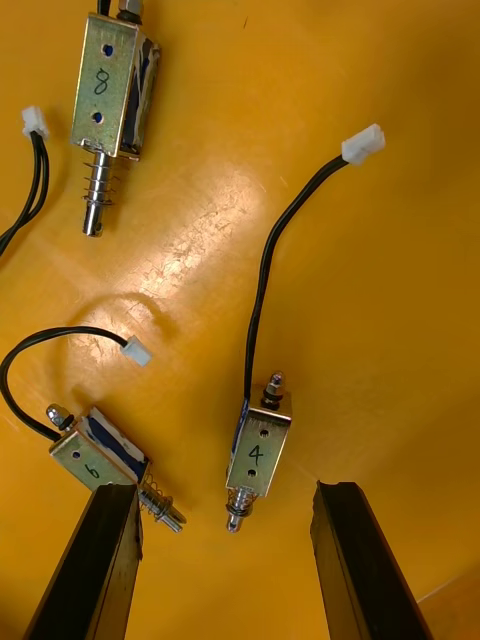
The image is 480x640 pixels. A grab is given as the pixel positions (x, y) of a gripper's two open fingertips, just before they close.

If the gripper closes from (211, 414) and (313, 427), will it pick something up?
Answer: Yes

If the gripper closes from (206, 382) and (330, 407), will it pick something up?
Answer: Yes

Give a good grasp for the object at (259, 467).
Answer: [[199, 439], [309, 461]]

